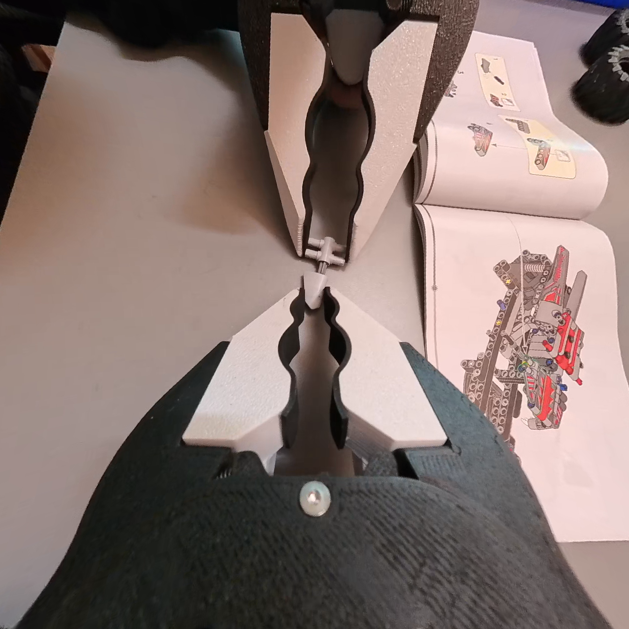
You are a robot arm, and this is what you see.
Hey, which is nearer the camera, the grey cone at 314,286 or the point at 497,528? point at 497,528
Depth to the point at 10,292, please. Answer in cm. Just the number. 13.9
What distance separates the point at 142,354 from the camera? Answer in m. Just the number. 0.138
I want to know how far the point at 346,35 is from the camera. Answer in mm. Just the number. 132
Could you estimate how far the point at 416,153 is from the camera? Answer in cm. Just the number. 18.4
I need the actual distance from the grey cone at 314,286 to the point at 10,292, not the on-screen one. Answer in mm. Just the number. 160
